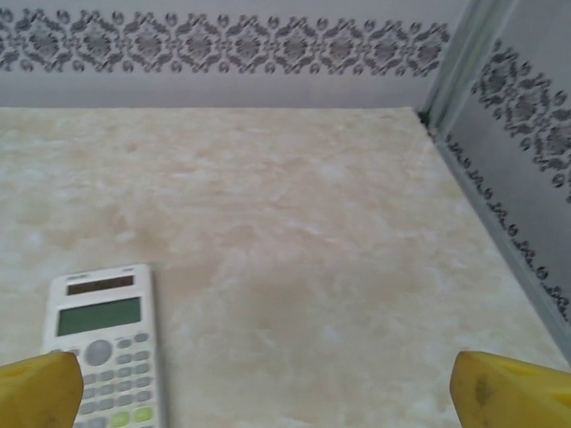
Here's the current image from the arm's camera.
(1) Could you tell me how far to the left or right the grey calculator near 104,364 is from the fingers? In centimeters, please. Reply in plain English.
Solution: The TCP must translate sideways to align with the grey calculator near 104,364, by 11.0 centimeters left.
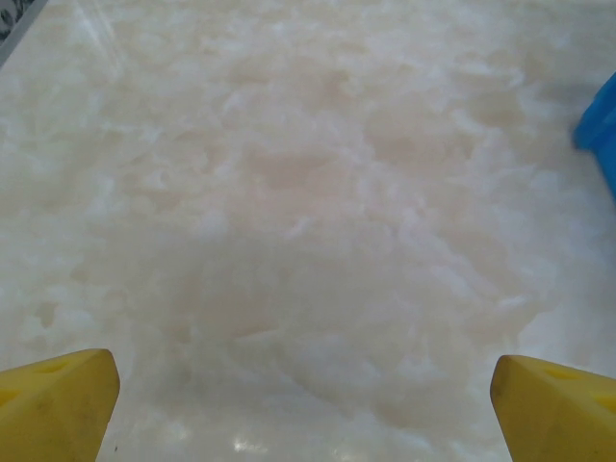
(2) Could you tell me how far to the left or right the bin near 602,125 is from the fingers? In centimeters, please. Reply in plain English.
Solution: The TCP must translate sideways to align with the bin near 602,125, by 17.1 centimeters right.
